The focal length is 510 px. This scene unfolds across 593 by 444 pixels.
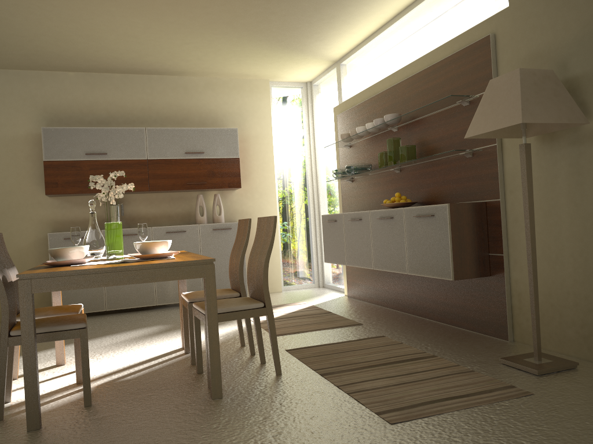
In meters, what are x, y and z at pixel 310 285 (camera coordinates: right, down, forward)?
(0.21, 0.93, 7.45)

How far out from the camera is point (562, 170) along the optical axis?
326cm

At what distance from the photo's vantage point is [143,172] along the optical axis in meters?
6.29

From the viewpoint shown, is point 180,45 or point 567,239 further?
point 180,45

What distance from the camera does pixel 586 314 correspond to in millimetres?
3154

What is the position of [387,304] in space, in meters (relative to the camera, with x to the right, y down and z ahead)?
(0.96, 0.88, 5.42)

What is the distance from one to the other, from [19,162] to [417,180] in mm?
4657

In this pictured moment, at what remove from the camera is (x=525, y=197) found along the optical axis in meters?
3.13

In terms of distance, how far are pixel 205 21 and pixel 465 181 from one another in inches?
116

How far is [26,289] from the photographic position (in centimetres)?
258

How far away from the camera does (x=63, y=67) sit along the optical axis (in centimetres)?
616

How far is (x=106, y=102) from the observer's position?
648cm

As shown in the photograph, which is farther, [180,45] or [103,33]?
[180,45]

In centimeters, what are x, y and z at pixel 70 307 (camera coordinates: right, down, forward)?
(-153, 58, 347)

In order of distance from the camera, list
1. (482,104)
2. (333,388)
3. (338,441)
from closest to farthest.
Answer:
(338,441) → (333,388) → (482,104)

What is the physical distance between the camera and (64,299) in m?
5.96

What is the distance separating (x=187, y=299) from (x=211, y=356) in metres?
0.85

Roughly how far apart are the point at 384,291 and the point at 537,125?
2.61 meters

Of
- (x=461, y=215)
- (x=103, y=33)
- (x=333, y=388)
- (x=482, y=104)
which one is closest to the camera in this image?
(x=333, y=388)

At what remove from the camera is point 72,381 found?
134 inches

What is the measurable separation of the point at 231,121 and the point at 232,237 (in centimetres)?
163

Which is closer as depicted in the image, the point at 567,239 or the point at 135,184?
the point at 567,239

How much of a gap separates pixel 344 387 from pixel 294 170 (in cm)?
480
